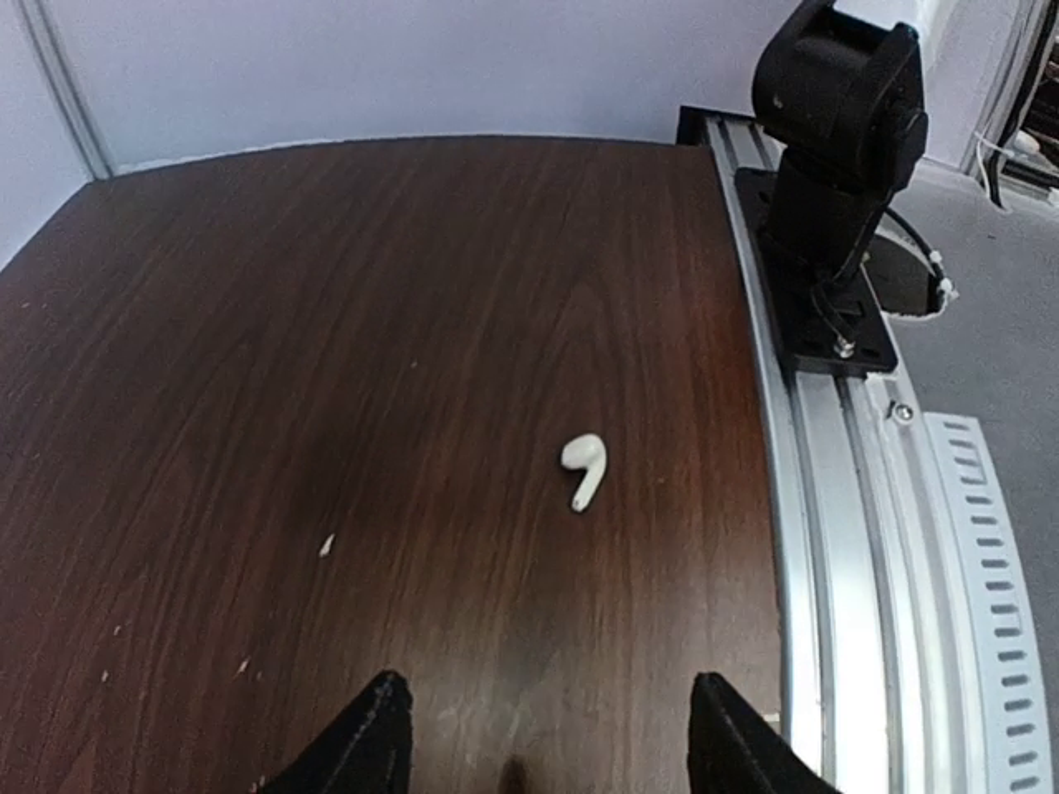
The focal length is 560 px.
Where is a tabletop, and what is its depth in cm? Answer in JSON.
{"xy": [249, 331], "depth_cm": 29.4}
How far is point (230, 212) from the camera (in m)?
0.38
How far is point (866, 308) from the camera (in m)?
0.28
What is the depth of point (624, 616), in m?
0.20
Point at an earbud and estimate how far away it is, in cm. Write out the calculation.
Location: (588, 450)
Edges: (584, 435), (584, 510)
Size in pixels = 510 − 435 = 75 px
Actual size ≈ 3.2 cm
Distance from the camera = focal length × actual size ÷ size in pixels = 560 × 3.2 ÷ 75 = 23.9 cm
